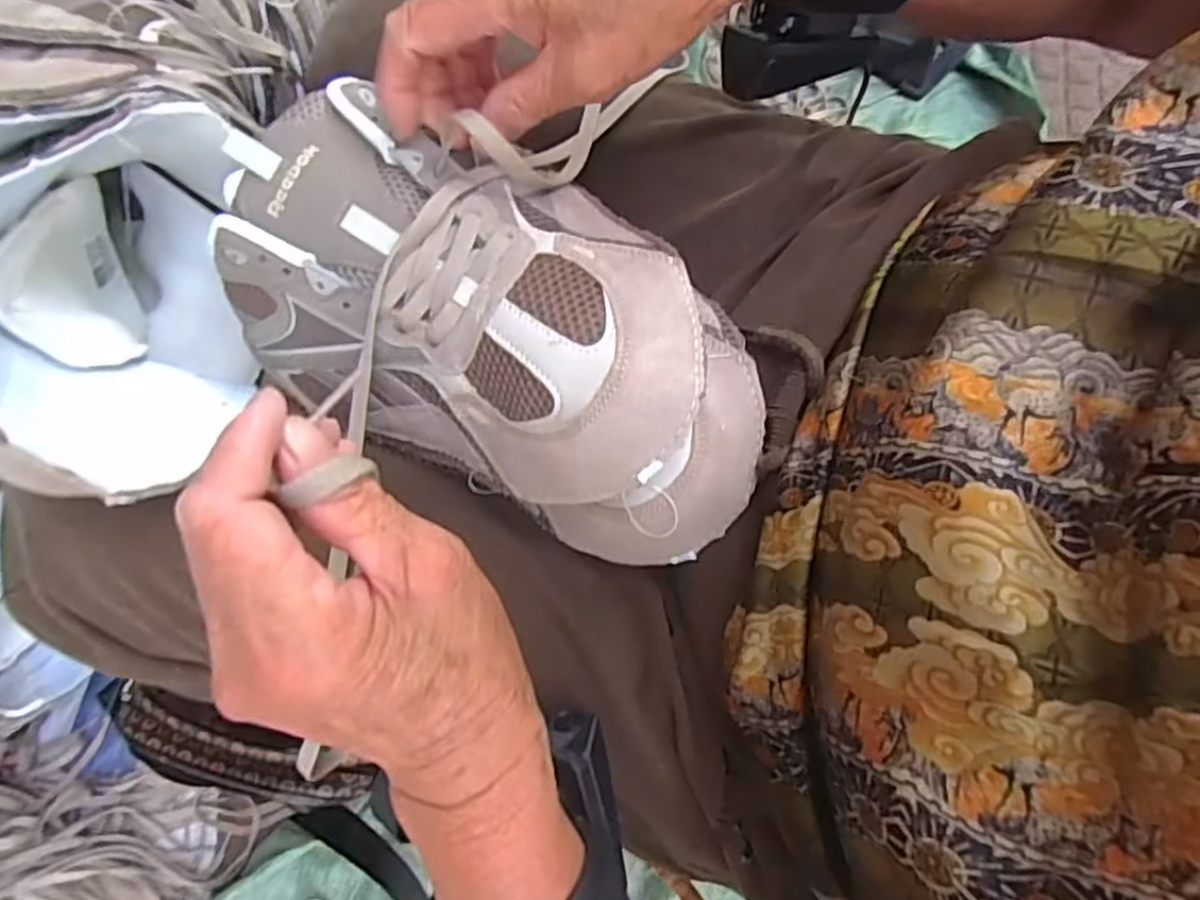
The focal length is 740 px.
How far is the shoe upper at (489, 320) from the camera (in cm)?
30.4
